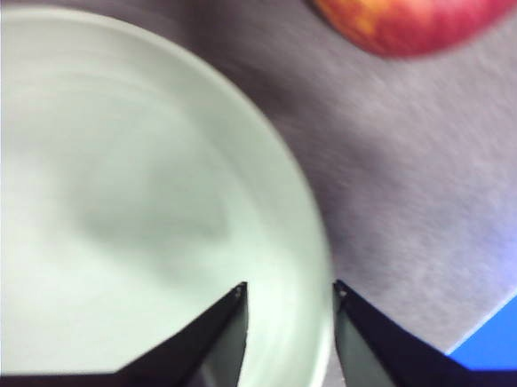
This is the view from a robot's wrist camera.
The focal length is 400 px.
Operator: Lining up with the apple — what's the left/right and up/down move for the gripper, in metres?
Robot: 0.03m to the right, then 0.08m up.
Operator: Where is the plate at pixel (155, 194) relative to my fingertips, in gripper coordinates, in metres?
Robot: 0.05m to the left, then 0.02m up, then 0.04m forward.
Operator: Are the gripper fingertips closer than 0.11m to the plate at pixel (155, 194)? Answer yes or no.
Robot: Yes.
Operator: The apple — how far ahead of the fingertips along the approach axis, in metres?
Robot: Approximately 0.01m.
